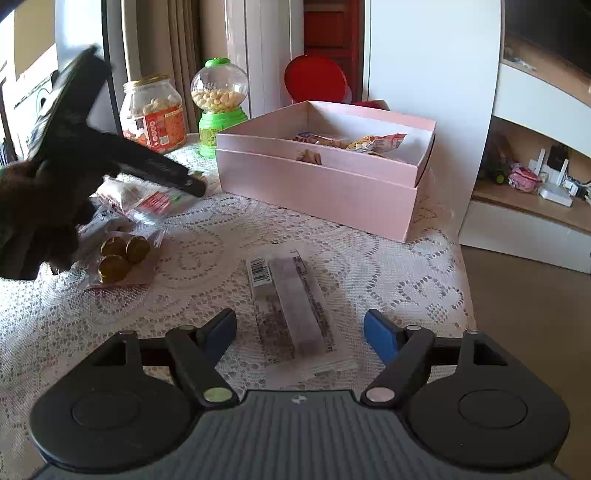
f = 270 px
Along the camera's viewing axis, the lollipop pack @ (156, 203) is 25.1 cm out.
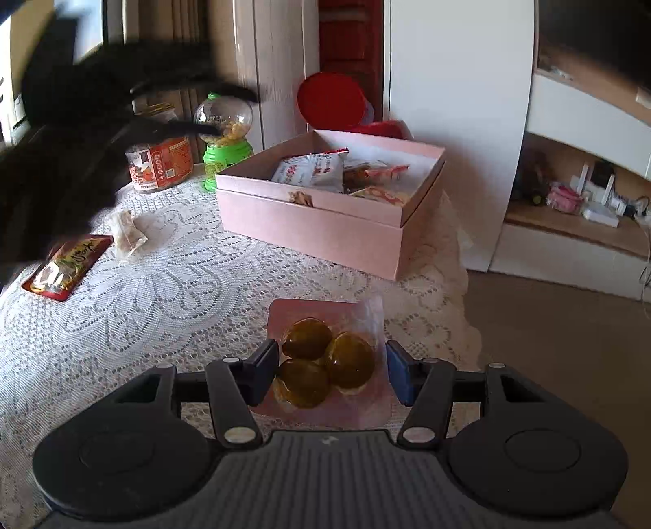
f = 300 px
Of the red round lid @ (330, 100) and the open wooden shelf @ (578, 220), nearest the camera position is the red round lid.
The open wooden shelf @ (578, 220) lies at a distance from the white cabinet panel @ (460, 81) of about 73.7 cm.
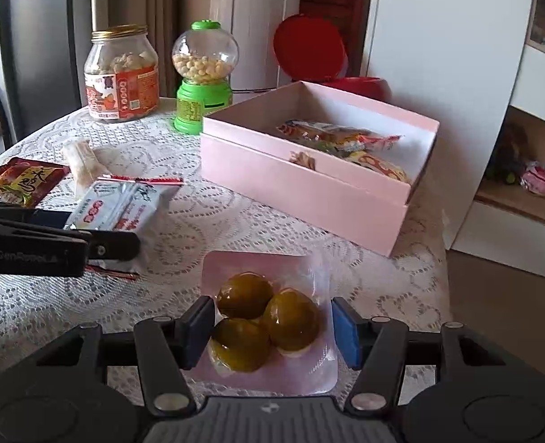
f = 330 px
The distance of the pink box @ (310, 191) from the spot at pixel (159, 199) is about 12.0 cm.
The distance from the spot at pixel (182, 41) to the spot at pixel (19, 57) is 73.2 cm.
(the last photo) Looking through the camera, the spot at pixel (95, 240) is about 17.9 cm away.
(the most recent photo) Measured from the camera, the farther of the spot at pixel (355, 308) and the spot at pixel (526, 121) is the spot at pixel (526, 121).
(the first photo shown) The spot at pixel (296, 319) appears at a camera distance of 16.2 cm.
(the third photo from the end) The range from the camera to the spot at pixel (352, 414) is 4.9 cm.
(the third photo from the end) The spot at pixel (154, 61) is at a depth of 52.9 cm.
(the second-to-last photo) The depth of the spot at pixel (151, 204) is 39.3 cm.
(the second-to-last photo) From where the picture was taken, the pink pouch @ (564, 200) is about 89.6 cm away.
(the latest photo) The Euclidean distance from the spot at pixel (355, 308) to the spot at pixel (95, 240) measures 17.1 cm.
